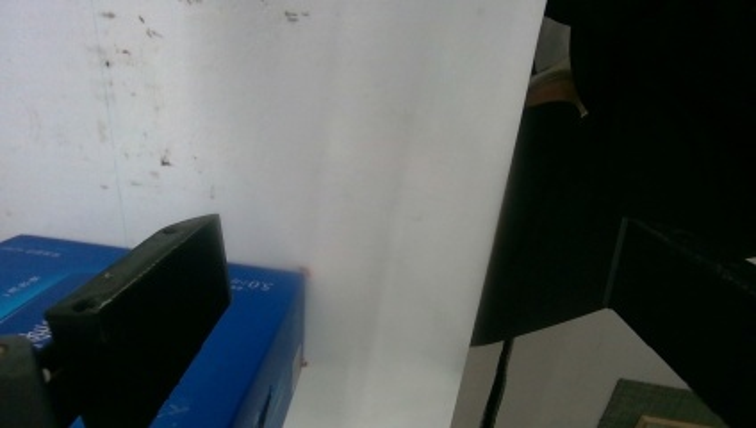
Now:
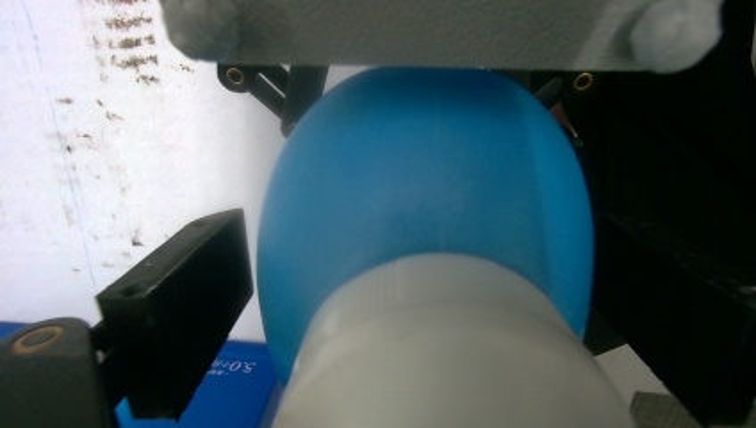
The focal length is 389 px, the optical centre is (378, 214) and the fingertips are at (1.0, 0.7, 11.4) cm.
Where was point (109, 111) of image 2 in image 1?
[150, 28]
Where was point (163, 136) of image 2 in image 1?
[200, 56]
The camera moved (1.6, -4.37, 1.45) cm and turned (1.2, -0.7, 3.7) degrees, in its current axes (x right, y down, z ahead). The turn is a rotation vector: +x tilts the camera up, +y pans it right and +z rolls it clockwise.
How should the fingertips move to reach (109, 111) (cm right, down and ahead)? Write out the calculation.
Same point in image 1: (150, 28)
Lens distortion: small
Corrected for the turn = (150, 28) rotated by (-1.2, 0.7, -3.7) degrees = (147, 54)
Disparity in y = 54 - 111 = -57 px
Pixels from centre = 54 - 214 = -160 px
Depth = (focal length × move down - pixels from centre × move ahead) / disparity = (389 × (-4.37) - (-160) × 1.45) / (-57) = (-1699.93 - (-232)) / (-57) = -1467.93 / (-57) = 25.8 cm
Right of the camera ≈ -18.1 cm
Down from the camera ≈ -6.9 cm
Offset = (right, down, depth) - fingertips = (-18.1, -6.9, 25.8) - (1.0, 0.7, 11.4) = (-19.1, -7.6, 14.4) cm
Between the fingers? no
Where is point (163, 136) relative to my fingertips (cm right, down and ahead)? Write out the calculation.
Same point in image 1: (200, 56)
Lens distortion: small
Corrected for the turn = (200, 56) rotated by (-1.2, 0.7, -3.7) degrees = (198, 78)
Disparity in y = 78 - 136 = -58 px
Pixels from centre = 78 - 214 = -136 px
Depth = (focal length × move down - pixels from centre × move ahead) / disparity = (389 × (-4.37) - (-136) × 1.45) / (-58) = (-1699.93 - (-197.2)) / (-58) = -1502.73 / (-58) = 25.9 cm
Right of the camera ≈ -14.5 cm
Down from the camera ≈ -5.3 cm
Offset = (right, down, depth) - fingertips = (-14.5, -5.3, 25.9) - (1.0, 0.7, 11.4) = (-15.5, -6.0, 14.5) cm
Between the fingers? no
